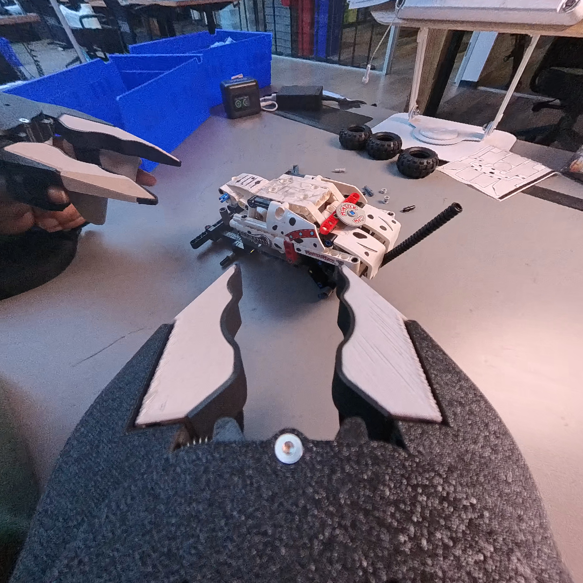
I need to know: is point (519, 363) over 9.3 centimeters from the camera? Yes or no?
yes
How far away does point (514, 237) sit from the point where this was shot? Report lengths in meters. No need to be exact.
~0.28 meters
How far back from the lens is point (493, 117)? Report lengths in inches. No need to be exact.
~89 inches
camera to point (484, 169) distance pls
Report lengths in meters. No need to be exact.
~0.36 meters
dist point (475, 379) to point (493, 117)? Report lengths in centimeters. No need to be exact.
~318 centimeters
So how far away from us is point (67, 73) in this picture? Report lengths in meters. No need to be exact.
~0.44 meters
